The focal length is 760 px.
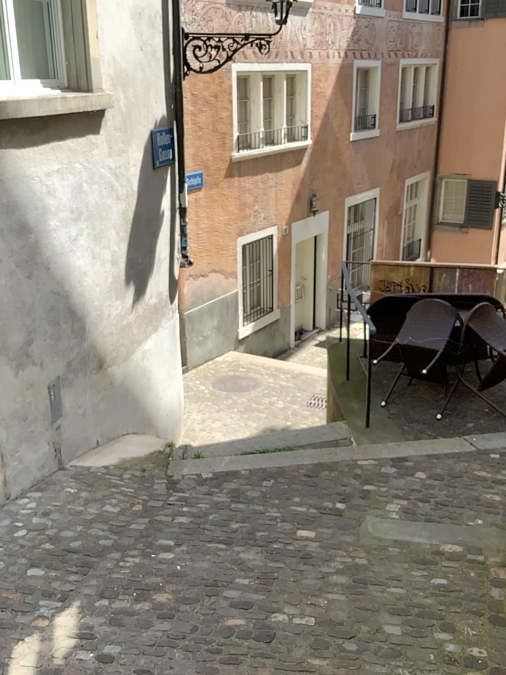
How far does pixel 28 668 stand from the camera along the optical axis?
2767 mm

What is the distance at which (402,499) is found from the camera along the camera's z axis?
15.6 ft

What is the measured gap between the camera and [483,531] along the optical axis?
4238 millimetres

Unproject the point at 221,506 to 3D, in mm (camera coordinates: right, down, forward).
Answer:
(-187, 1023, 4568)

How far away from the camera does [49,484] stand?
469 centimetres

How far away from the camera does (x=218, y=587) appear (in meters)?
3.46

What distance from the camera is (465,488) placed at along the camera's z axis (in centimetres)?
499

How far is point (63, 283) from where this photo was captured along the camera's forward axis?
4.79 metres

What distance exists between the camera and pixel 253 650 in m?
2.92

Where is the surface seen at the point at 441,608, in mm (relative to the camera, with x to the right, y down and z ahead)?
(820, 1182, 3304)

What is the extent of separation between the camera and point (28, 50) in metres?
4.56

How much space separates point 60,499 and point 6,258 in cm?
146

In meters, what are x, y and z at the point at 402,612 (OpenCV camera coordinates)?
(0.64, 1.19, 3.27)
